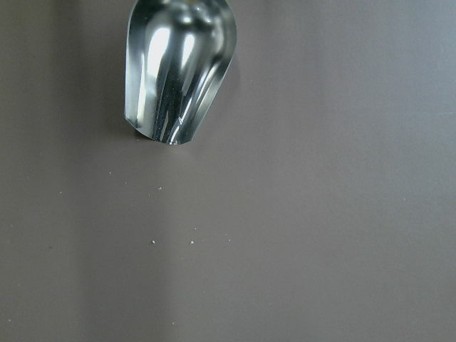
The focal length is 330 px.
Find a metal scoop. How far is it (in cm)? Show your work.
Pixel: (181, 40)
Edges: (126, 69), (224, 73)
Apparent size = sqrt((224 - 126)^2 + (73 - 69)^2) = 98 px
Physical size: about 8.9 cm
Depth = focal length * physical size / apparent size = 330 * 8.9 / 98 = 30.0 cm
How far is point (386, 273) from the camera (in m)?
0.34
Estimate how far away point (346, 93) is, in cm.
33.1
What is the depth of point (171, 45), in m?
0.30
